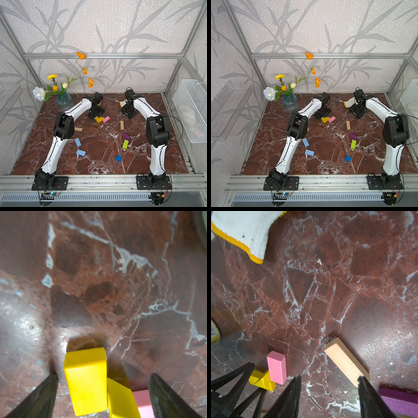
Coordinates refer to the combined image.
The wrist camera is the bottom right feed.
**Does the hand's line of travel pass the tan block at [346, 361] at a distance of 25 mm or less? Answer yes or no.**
no

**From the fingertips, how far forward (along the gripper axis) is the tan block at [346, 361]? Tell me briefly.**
57 mm ahead.

